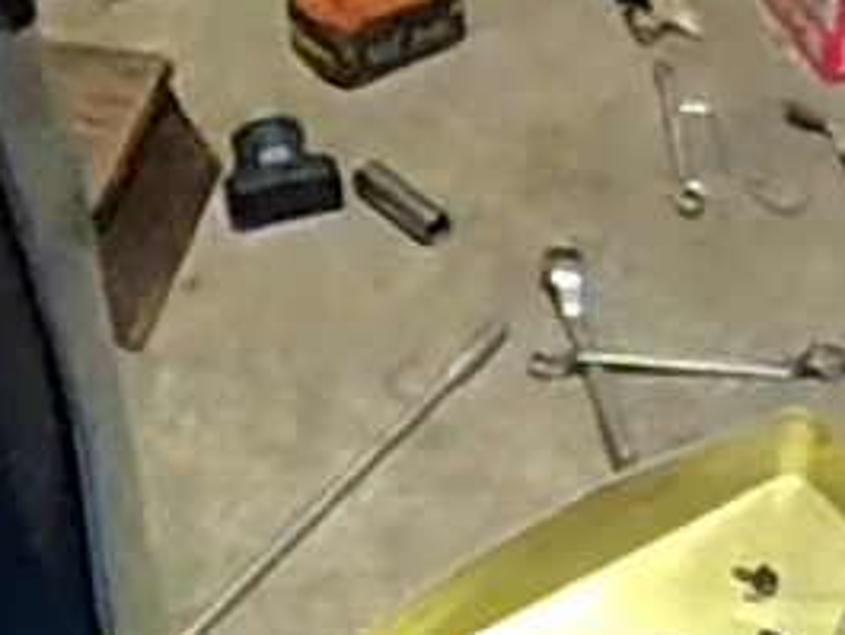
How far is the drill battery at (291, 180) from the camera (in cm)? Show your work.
Endpoints: (223, 184), (344, 184)
True size ≈ 7.9 cm
Size in pixels = 344 − 223 = 121 px
Focal length ≈ 1930 px
Distance from the camera = focal length × true size / size in pixels = 1930 × 7.9 / 121 = 126.0 cm
